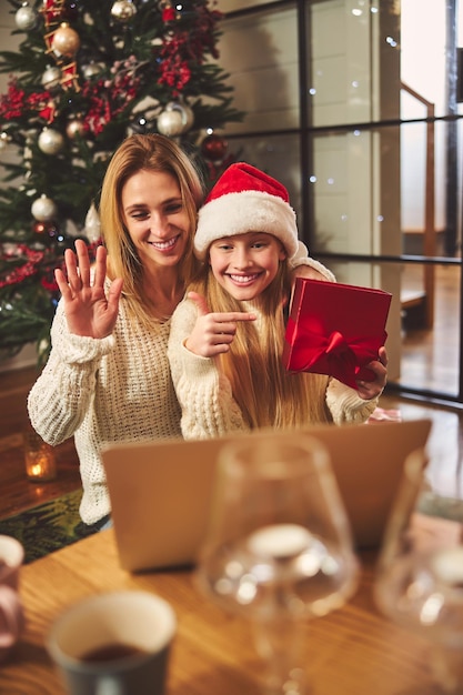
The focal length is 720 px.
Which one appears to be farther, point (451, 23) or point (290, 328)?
point (451, 23)

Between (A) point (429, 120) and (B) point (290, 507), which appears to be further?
(A) point (429, 120)

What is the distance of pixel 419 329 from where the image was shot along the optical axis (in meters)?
4.18

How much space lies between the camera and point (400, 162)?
3.59 meters

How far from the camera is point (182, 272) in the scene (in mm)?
1674

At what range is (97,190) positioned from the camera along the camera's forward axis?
2797 millimetres

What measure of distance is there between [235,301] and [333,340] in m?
0.33

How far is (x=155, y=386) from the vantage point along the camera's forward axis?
5.16 ft

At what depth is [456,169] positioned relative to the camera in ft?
11.2

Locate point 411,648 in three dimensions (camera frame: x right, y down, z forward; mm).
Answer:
(163, 273, 653)

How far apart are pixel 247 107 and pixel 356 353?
3161 mm

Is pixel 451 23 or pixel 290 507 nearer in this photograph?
pixel 290 507

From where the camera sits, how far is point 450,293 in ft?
13.6

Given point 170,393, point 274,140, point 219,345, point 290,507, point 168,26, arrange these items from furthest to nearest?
point 274,140
point 168,26
point 170,393
point 219,345
point 290,507

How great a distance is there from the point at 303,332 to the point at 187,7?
7.04 ft

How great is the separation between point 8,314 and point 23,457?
65 cm

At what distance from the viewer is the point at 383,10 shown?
3.44 m

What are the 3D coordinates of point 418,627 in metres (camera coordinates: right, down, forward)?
(0.14, 0.21, 0.54)

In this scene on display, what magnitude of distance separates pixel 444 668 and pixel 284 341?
0.96 meters

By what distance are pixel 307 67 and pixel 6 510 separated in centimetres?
268

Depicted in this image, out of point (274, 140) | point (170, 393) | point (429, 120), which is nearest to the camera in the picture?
point (170, 393)

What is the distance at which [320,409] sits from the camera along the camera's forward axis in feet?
4.99

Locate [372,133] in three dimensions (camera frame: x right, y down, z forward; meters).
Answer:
(0.71, -1.07, 3.62)
